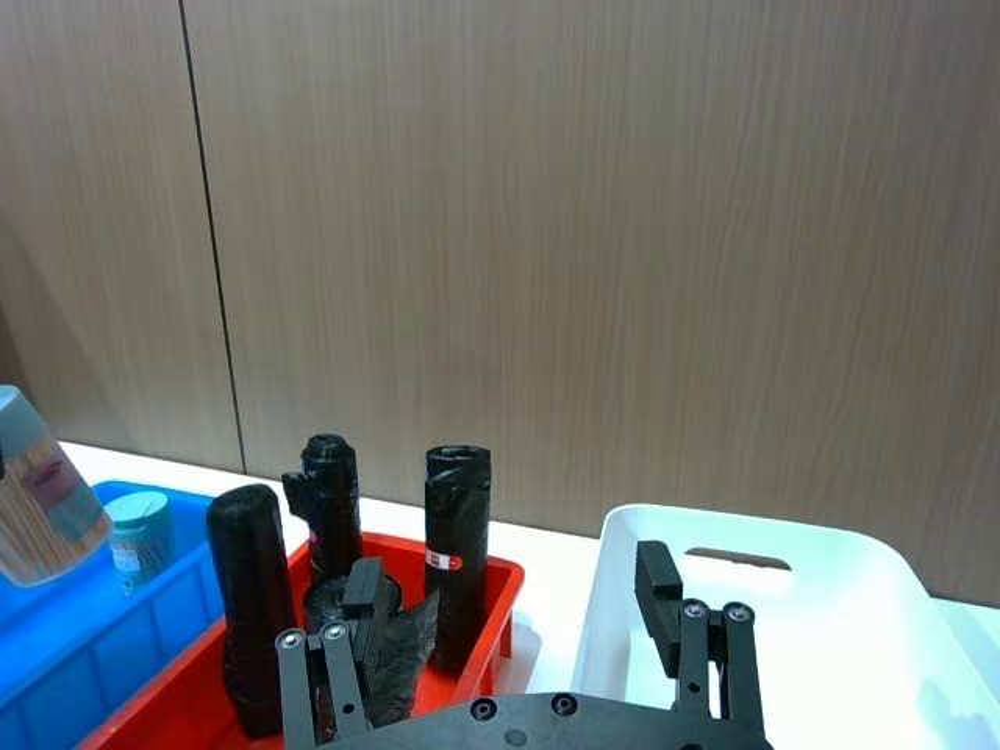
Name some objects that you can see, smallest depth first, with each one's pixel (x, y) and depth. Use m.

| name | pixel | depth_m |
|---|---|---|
| black plastic bag roll | [408, 638] | 0.247 |
| black plastic bag roll | [247, 549] | 0.356 |
| red plastic bin | [188, 707] | 0.365 |
| blue plastic bin | [74, 649] | 0.376 |
| black plastic bag roll | [458, 477] | 0.414 |
| white plastic bin | [853, 652] | 0.426 |
| black plastic bag roll | [325, 492] | 0.442 |

